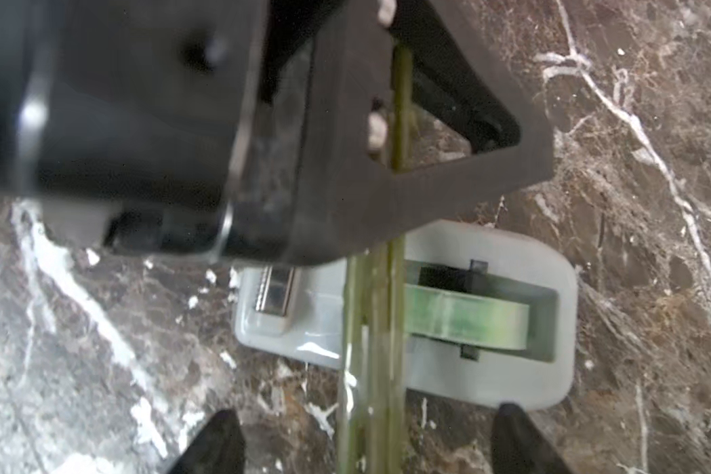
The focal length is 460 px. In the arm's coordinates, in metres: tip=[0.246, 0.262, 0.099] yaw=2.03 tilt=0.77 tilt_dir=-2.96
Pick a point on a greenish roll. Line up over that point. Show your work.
Greenish roll: at (470, 319)
Where the gripper would land: (369, 431)
Offset right in the picture ≈ 0.040 m
Offset up in the picture ≈ 0.020 m
Picture right, in the arm's axes = (cos(yaw), sin(yaw)) = (cos(2.03), sin(2.03)) = (-0.443, 0.896)
Picture up, in the arm's axes = (-sin(yaw), cos(yaw)) = (-0.896, -0.443)
Move = offset right × picture right + offset up × picture up = 0.040 × (-0.443, 0.896) + 0.020 × (-0.896, -0.443) = (-0.036, 0.027) m
Goal = tip + move = (0.246, 0.262) + (-0.036, 0.027) = (0.210, 0.289) m
Length of the move = √((-0.036)² + 0.027²) = 0.045 m
Lined up before the move (within 0.02 m)? 0.045 ≥ 0.02, so no
